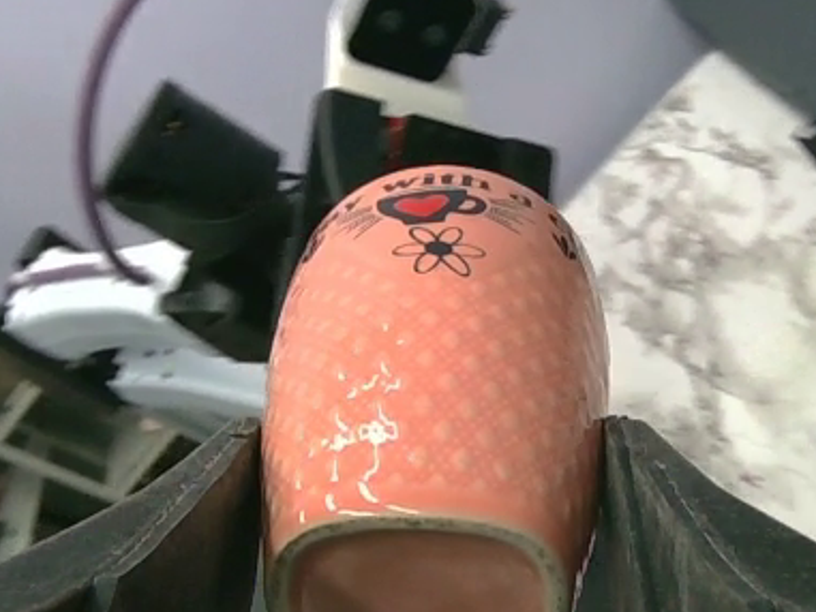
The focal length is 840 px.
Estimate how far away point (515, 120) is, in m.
0.806
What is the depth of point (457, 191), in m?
0.153
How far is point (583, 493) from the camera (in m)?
0.129
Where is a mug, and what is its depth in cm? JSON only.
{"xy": [440, 375], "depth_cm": 12.4}
